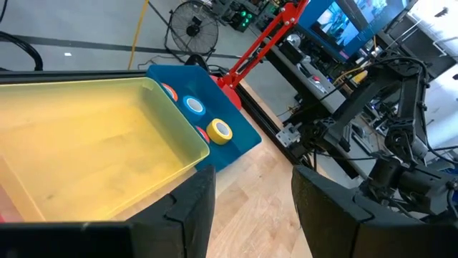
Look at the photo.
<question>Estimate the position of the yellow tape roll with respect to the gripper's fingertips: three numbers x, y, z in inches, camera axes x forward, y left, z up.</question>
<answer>(17.0, 1.5, 0.9)</answer>
